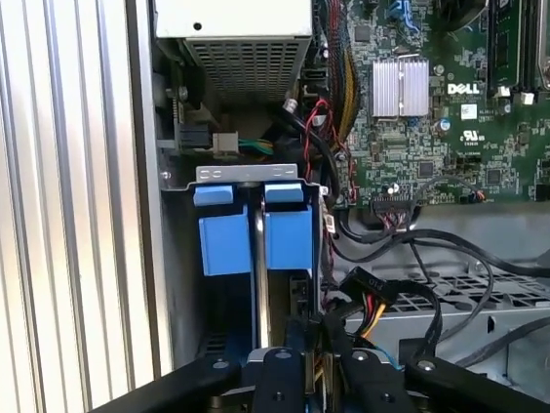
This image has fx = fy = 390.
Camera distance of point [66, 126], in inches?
12.5 inches
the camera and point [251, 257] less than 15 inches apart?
yes
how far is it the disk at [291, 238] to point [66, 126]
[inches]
9.5 inches
